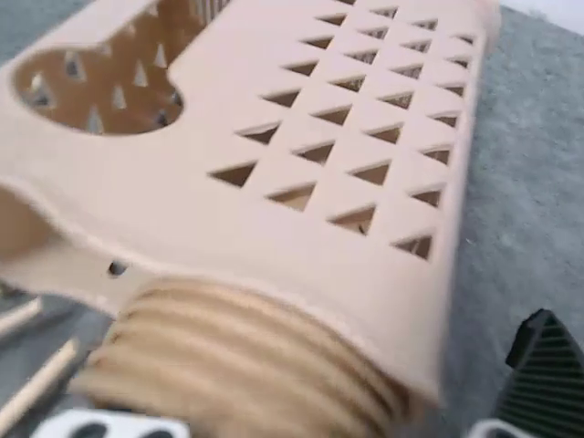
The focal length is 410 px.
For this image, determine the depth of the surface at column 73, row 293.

The depth is 15.7 cm.

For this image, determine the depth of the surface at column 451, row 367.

The depth is 15.5 cm.

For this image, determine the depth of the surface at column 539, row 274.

The depth is 18.2 cm.

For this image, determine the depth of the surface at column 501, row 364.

The depth is 16.0 cm.

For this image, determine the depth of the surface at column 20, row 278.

The depth is 15.7 cm.

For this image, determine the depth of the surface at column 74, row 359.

The depth is 14.5 cm.

